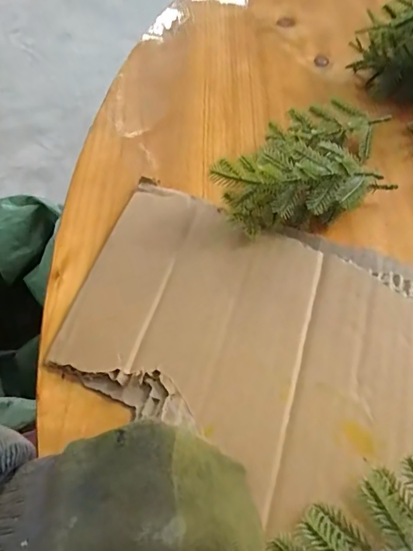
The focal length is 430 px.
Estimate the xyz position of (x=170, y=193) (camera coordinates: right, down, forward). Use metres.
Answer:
(-0.026, -0.058, 0.308)

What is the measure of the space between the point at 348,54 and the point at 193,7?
0.166 meters

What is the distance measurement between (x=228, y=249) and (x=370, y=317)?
0.094m

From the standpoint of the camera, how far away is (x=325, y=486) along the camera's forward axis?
0.207 metres

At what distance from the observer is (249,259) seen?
0.904 feet

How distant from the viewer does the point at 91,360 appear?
240mm

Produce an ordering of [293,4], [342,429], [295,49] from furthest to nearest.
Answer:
[293,4] → [295,49] → [342,429]

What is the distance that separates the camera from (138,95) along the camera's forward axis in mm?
380

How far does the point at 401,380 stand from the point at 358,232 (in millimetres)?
105

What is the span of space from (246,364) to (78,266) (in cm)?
12.6

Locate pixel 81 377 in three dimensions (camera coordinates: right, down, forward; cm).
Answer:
(-6.9, 5.6, 24.0)

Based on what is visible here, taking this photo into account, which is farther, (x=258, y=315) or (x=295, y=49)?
(x=295, y=49)

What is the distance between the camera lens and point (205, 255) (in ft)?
0.910

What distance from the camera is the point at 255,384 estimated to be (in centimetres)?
23.2

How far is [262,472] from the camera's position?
210mm

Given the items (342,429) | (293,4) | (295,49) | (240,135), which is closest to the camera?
(342,429)

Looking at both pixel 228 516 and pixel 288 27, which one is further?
pixel 288 27

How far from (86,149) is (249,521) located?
0.277m

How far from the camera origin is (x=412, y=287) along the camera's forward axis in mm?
265

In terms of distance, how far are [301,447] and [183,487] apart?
66mm

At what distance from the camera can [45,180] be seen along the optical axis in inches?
55.09

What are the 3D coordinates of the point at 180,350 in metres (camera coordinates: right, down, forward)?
(-0.015, 0.042, 0.242)

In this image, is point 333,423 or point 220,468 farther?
point 333,423
